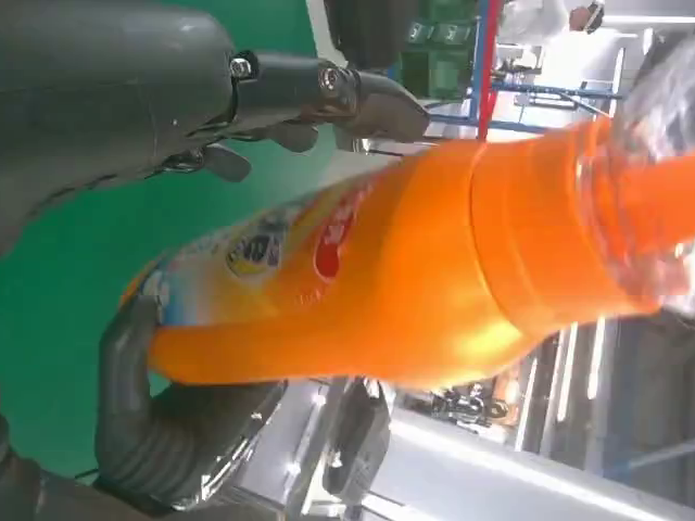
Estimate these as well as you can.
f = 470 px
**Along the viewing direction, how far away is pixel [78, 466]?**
Around 42.3 cm.

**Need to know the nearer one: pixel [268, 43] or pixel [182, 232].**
Pixel [182, 232].

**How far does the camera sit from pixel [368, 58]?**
Around 81.2 cm.

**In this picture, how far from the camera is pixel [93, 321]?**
Around 40.9 cm.

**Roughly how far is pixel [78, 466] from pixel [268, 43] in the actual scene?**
Around 54.7 cm.

